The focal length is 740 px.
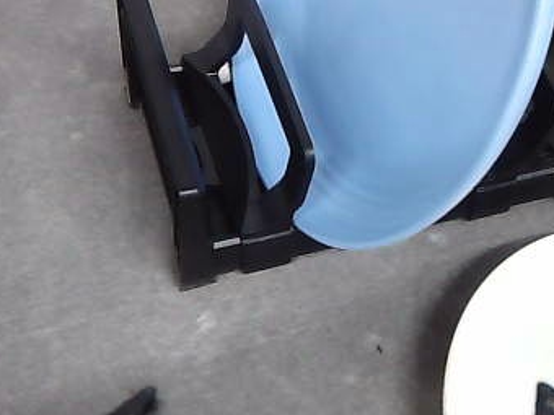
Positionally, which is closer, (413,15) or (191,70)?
(413,15)

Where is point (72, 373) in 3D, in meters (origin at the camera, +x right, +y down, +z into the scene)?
(-0.086, 0.070, 0.321)

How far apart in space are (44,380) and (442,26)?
8.59 inches

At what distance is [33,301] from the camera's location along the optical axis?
336 mm

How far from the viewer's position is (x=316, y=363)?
0.333m

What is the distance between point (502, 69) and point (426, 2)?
60 mm

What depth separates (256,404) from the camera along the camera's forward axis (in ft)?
1.054

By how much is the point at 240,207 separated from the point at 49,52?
0.148m

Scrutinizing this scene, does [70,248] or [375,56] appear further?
[70,248]

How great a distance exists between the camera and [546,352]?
338 millimetres

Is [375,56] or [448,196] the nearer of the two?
[448,196]

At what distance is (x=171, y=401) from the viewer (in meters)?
0.319

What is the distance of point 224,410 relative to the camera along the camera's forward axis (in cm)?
31.8

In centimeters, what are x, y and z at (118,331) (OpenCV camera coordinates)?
(-6.9, 5.5, 33.3)

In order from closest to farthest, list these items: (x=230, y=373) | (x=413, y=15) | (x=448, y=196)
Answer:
(x=448, y=196)
(x=413, y=15)
(x=230, y=373)

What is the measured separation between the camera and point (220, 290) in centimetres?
34.8

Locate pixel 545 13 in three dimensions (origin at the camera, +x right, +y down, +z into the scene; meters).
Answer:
(0.086, -0.062, 0.234)

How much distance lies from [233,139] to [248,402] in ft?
0.409

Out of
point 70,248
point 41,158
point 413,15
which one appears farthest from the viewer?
point 41,158

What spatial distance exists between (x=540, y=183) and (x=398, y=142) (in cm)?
10.5

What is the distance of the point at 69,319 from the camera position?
0.333 meters

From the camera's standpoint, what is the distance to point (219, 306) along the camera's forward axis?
0.343 meters

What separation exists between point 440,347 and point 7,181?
0.220 meters
